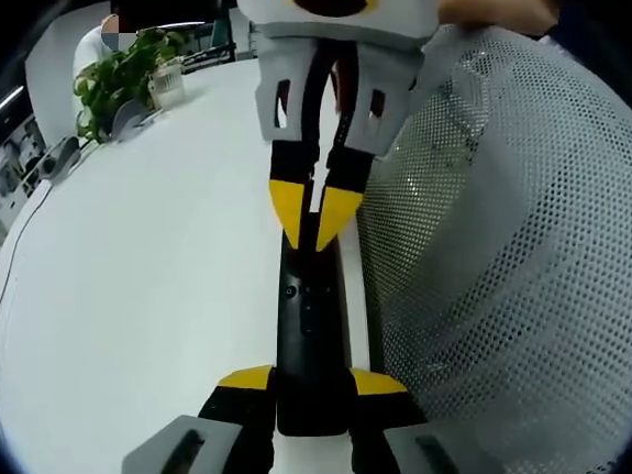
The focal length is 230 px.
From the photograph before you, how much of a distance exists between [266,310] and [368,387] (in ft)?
0.287

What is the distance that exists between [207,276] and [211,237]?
0.039 metres

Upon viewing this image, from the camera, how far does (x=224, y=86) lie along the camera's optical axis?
22.36 inches

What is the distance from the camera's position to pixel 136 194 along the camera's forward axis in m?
0.232

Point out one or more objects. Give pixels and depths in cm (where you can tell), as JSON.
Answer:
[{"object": "potted plant", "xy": [121, 80]}, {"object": "white table", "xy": [148, 278], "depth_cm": 15.7}, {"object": "long black remote", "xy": [309, 332], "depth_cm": 13.0}]

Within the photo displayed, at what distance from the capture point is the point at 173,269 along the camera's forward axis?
16.4cm

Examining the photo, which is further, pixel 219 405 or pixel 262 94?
pixel 262 94

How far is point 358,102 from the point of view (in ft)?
0.339

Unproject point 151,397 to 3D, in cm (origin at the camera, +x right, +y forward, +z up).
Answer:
(-11.2, 9.8, -10.6)

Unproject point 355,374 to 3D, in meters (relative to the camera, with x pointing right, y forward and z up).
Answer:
(0.018, 0.092, -0.063)

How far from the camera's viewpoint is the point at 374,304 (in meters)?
0.158

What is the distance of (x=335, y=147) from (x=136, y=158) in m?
0.377

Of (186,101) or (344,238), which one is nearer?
(344,238)

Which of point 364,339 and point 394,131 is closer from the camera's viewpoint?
point 394,131

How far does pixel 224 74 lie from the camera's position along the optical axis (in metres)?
0.749

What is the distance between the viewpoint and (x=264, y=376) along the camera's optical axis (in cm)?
8.8

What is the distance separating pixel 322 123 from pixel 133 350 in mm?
364

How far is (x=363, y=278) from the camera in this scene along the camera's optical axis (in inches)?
6.60
